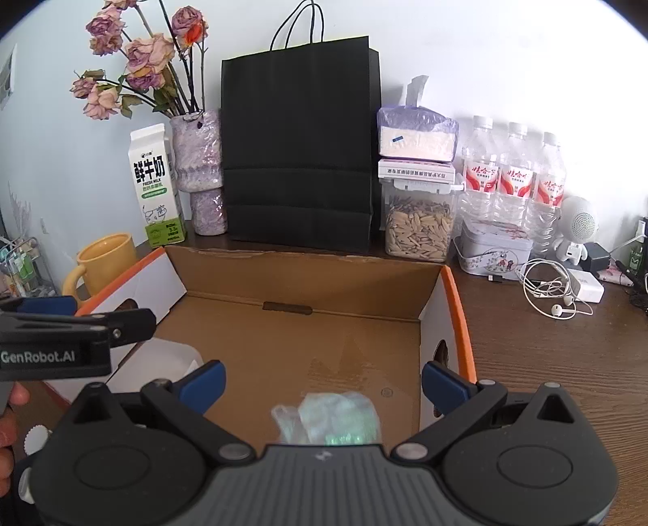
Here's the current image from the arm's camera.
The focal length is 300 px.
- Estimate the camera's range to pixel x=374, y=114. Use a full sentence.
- The range from the camera to pixel x=374, y=114 is 35.8 centimetres.
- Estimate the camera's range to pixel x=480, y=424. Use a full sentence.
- The range from the camera to pixel x=480, y=424 is 6.7 centimetres.
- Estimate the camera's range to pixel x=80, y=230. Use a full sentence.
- The range from the camera to pixel x=80, y=230 is 88.7 centimetres.
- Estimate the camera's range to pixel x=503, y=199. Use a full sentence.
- The range from the camera to pixel x=503, y=199 is 40.7 centimetres.
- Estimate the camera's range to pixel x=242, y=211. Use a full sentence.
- The range from the camera to pixel x=242, y=211 is 49.8 centimetres.
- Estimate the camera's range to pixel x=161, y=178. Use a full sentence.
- The range from the camera to pixel x=161, y=178 is 46.1 centimetres.
